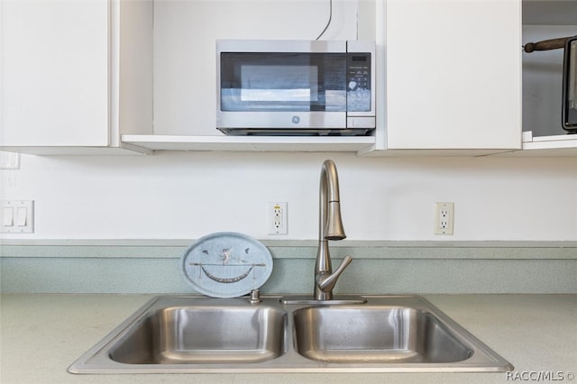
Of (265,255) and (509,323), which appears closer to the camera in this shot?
(509,323)

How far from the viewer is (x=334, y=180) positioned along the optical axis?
121cm

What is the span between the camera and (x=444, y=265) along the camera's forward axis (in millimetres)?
1411

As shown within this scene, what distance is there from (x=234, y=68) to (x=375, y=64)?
367 millimetres

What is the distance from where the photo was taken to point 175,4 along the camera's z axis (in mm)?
1469

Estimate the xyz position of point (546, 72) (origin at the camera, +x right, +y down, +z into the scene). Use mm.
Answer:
(865, -400, 1488)

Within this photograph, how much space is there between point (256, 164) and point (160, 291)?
0.51m

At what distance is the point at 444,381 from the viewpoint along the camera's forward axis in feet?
2.75

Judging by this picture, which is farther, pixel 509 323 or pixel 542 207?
pixel 542 207

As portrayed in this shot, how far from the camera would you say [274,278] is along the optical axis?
140 cm

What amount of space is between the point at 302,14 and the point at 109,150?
0.76 m

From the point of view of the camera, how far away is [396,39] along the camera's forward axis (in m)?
1.15

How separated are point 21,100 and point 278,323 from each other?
0.90 meters

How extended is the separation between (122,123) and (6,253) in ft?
2.01

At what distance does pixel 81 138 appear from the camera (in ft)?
3.76

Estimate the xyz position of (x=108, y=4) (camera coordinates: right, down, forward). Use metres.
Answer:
(-0.46, -0.48, 1.14)

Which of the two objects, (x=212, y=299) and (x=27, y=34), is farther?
(x=212, y=299)

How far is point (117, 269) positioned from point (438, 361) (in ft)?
3.22

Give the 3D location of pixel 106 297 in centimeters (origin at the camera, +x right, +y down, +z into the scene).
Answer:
(-57, 33, 139)

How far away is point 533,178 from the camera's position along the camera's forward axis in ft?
4.90

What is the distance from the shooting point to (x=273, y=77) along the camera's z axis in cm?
117
